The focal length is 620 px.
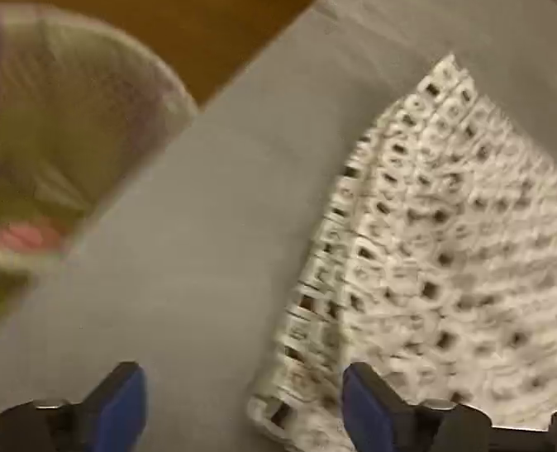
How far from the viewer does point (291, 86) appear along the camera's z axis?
299 millimetres

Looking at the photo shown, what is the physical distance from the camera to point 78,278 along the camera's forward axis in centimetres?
19.2

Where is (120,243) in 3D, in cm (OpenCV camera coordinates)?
(-5.4, 0.6, 20.6)

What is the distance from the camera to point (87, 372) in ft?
0.570

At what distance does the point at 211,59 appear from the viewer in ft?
3.502

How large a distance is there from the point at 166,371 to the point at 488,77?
32.4cm

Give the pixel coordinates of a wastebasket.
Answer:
[9,156]

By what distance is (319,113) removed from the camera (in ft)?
0.971

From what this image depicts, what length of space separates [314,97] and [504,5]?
32.7 centimetres

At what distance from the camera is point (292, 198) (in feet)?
0.829

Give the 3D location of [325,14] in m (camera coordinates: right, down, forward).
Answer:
(0.029, -0.129, 0.362)

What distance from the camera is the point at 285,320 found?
21.4 centimetres

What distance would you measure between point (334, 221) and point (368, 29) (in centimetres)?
17.4

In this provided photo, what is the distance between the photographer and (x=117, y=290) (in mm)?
194
